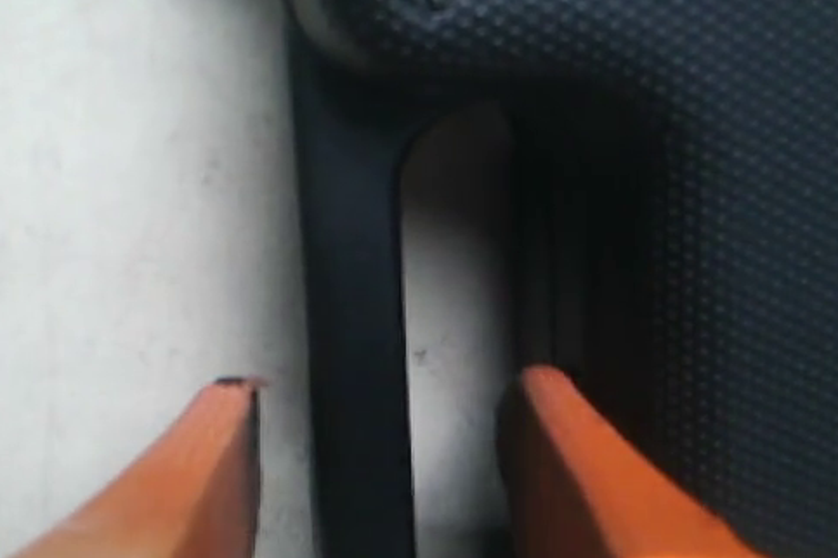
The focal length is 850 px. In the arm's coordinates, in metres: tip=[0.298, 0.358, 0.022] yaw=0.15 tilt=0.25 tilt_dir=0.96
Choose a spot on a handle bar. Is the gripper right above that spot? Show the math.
Handle bar: at (353, 264)
Going straight down, the gripper lands at: (389, 433)
Error right in the image ≈ -0.006 m
Error up in the image ≈ 0.024 m
Image right, in the arm's axes = (cos(yaw), sin(yaw)) = (cos(0.15), sin(0.15)) = (0.989, 0.149)
Image up, in the arm's axes = (-sin(yaw), cos(yaw)) = (-0.149, 0.989)
Move = error right × image right + error up × image up = -0.006 × (0.989, 0.149) + 0.024 × (-0.149, 0.989) = (-0.010, 0.023) m
Goal = tip + move = (0.298, 0.358) + (-0.010, 0.023) = (0.288, 0.381) m
Distance to move = √((-0.010)² + 0.023²) = 0.025 m
Lined up (within 0.02 m)? 0.025 ≥ 0.02, so no
